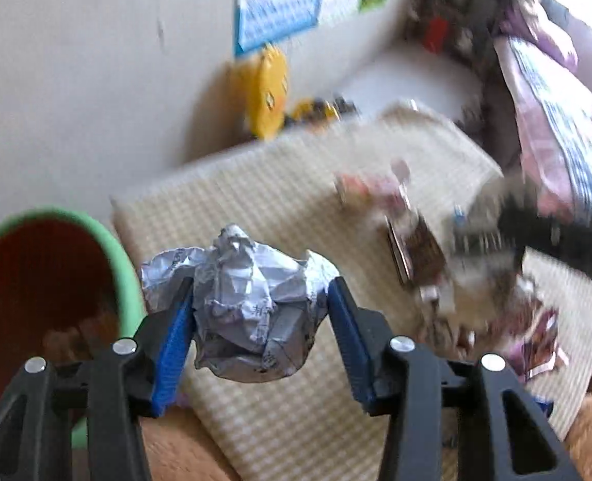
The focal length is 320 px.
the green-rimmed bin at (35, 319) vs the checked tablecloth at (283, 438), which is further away green-rimmed bin
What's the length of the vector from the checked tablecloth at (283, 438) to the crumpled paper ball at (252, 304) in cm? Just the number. 17.6
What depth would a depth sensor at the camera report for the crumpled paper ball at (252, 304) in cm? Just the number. 10.4
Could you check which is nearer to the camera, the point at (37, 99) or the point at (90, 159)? point at (37, 99)
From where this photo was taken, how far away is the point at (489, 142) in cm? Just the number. 120.0
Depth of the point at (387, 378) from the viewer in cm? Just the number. 7.5
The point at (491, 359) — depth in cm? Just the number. 7.2
